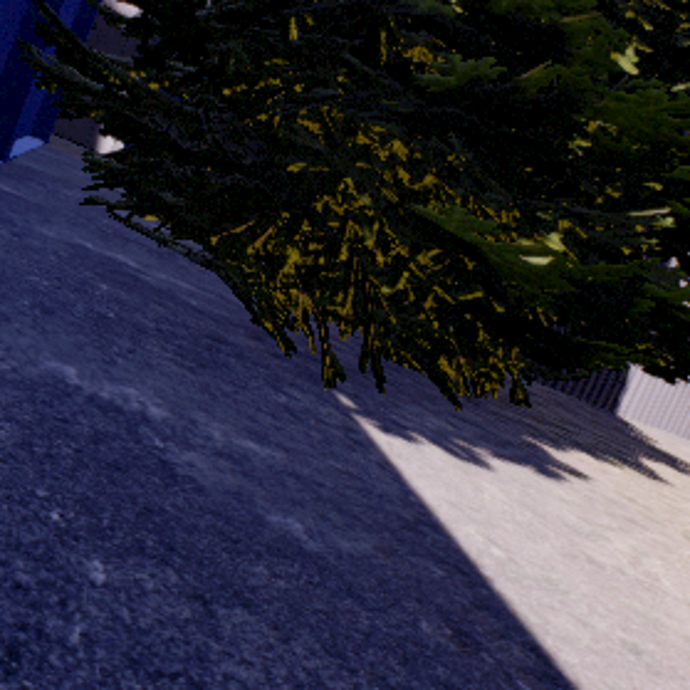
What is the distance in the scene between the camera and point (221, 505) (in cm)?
370

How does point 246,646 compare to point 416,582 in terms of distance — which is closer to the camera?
point 246,646

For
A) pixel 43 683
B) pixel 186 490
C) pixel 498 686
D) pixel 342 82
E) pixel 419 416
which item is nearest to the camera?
pixel 43 683

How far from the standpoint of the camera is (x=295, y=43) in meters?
6.94

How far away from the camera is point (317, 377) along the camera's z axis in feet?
23.9

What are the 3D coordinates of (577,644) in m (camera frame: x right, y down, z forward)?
(1.07, 1.39, 4.08)

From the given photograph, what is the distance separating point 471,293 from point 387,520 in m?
2.66

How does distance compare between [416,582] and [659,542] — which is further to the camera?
[659,542]

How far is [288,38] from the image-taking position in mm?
6521

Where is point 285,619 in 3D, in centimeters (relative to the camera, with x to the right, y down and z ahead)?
(-24, 99, 302)

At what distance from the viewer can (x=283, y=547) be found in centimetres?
358

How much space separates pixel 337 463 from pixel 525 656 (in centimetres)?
174

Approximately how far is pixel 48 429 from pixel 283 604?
54.3 inches

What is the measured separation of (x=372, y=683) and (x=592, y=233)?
6.62 metres

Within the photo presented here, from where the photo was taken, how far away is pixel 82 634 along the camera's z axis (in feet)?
7.84

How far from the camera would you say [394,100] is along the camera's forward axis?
259 inches

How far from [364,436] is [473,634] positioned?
2.47 metres

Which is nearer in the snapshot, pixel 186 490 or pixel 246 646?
pixel 246 646

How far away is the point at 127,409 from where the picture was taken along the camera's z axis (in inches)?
170

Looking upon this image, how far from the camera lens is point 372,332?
7.86 m

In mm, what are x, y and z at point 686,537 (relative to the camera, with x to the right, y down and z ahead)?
(2933, 1636, 7547)

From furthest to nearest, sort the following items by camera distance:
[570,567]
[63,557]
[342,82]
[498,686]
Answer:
[342,82] > [570,567] > [498,686] > [63,557]

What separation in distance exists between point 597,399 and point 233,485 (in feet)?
41.1
